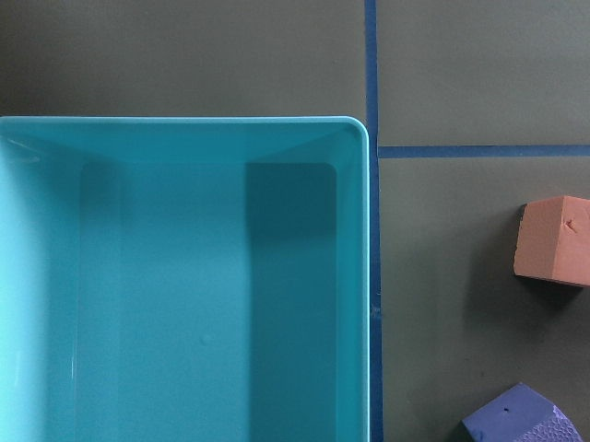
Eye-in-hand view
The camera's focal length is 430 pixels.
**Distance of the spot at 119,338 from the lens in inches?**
14.3 inches.

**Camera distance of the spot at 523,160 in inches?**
14.4 inches.

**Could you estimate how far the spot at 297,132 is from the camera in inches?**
11.4 inches.

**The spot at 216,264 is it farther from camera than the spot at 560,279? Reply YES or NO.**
YES.

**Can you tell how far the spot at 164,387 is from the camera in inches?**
14.2 inches.

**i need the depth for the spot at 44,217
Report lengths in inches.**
13.0 inches.

